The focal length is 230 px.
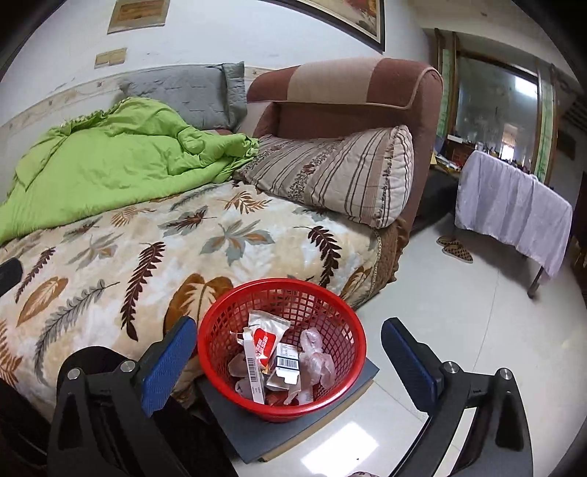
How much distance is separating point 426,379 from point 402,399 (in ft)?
2.42

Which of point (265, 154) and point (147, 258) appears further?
point (265, 154)

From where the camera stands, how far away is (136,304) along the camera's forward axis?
0.28 metres

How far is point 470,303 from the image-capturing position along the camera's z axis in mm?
912

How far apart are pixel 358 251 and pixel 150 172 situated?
2.558ft

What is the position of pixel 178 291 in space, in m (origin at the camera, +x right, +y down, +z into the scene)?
(-0.176, 0.059, 0.321)

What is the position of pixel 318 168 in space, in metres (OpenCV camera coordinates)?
(0.084, -0.250, 0.630)

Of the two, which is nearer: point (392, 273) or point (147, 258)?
point (147, 258)

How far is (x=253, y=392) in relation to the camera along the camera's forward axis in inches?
10.32

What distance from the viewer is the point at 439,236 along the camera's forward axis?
1.52 m

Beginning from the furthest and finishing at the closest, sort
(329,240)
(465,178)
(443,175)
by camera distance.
(443,175) → (465,178) → (329,240)

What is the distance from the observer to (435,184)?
1.37m

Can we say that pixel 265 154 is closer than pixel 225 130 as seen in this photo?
Yes

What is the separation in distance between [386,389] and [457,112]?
3517mm

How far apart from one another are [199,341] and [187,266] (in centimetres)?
16.7

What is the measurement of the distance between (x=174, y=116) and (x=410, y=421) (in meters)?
1.44

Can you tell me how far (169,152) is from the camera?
2.412 ft

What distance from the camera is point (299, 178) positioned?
0.64 m

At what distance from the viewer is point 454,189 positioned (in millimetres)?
1575

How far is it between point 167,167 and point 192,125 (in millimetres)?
304

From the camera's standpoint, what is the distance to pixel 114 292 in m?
0.29

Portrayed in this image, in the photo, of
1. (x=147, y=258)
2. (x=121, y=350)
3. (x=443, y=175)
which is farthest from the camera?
(x=443, y=175)

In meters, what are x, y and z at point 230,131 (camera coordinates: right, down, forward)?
(-0.307, -0.633, 1.013)
